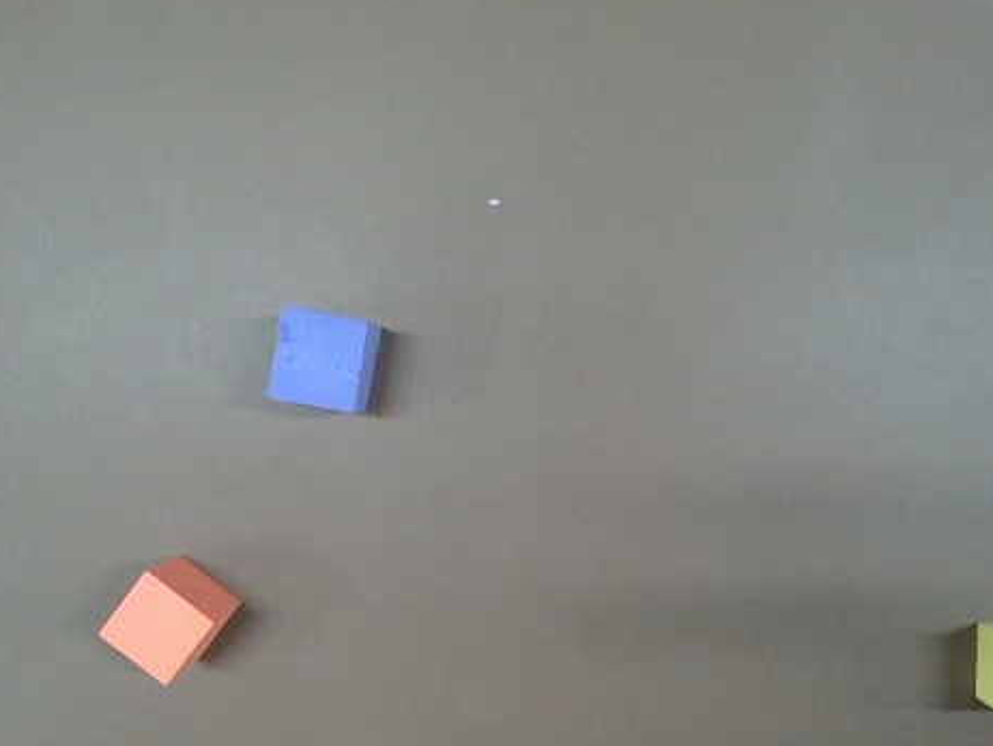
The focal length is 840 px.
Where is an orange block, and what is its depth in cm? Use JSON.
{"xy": [175, 609], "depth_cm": 57.1}
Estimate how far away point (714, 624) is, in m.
0.626
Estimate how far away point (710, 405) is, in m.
0.606
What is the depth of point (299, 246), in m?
0.597
